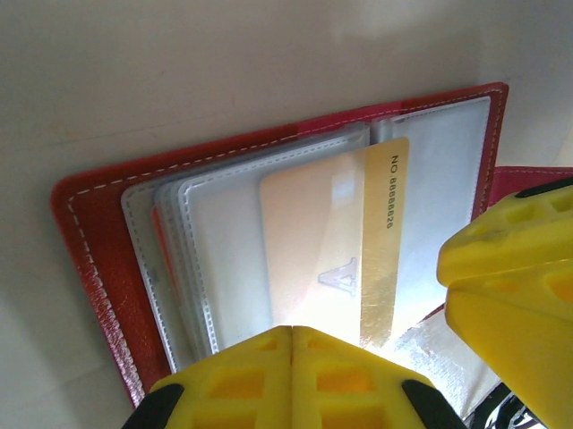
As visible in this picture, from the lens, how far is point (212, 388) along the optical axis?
0.065 meters

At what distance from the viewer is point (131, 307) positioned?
0.081 metres

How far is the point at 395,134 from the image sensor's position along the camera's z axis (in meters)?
0.112

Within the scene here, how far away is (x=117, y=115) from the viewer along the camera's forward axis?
0.236ft

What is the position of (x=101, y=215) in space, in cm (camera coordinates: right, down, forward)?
(-3.8, 0.0, 7.1)

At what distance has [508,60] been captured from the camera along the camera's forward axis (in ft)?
0.497

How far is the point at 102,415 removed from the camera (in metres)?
0.092

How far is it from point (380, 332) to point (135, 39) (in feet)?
0.452

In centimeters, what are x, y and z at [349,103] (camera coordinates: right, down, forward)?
(1.9, -3.4, 10.7)

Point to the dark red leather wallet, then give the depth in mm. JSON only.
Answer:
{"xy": [89, 251], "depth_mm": 72}

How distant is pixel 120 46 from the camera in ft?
0.224

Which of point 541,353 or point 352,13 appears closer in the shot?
point 541,353

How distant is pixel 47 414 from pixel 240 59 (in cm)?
9.7

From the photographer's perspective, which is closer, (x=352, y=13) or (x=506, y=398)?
(x=352, y=13)

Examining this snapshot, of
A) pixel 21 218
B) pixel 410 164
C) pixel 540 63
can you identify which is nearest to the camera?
pixel 21 218

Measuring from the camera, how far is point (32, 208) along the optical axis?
0.068 m

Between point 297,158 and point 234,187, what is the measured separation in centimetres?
1.9

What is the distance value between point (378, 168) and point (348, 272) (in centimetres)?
3.6
